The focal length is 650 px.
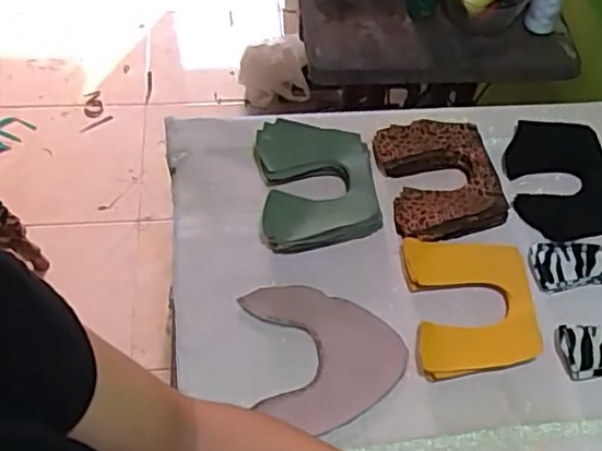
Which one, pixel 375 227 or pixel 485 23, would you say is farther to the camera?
pixel 485 23

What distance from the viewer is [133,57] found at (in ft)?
6.733

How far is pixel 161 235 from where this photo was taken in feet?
5.395

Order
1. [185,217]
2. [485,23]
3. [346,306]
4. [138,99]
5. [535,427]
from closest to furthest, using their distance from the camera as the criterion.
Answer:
1. [535,427]
2. [346,306]
3. [185,217]
4. [485,23]
5. [138,99]

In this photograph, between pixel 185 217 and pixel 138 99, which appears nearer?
pixel 185 217

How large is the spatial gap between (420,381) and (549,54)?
1.910ft

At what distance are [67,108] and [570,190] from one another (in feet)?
5.046

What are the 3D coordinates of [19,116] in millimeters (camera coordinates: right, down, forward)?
(-791, -305, 1889)

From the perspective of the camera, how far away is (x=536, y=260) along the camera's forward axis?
0.719 meters

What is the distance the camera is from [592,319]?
0.663m

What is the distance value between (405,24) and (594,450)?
25.08 inches

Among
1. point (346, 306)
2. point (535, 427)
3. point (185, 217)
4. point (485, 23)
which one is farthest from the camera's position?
point (485, 23)

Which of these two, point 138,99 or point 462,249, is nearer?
point 462,249

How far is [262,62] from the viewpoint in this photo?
73.03 inches

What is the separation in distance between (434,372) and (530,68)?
0.539 metres

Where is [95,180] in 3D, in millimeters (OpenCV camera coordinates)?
(-550, -118, 1783)

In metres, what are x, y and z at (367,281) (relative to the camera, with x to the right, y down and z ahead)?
(0.072, 0.061, 0.703)

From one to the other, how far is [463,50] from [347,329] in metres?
0.492

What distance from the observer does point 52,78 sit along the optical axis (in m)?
1.996

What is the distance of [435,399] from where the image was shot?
0.636 m

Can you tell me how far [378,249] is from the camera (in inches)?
28.86

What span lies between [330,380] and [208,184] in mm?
288

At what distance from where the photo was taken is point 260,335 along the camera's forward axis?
676mm
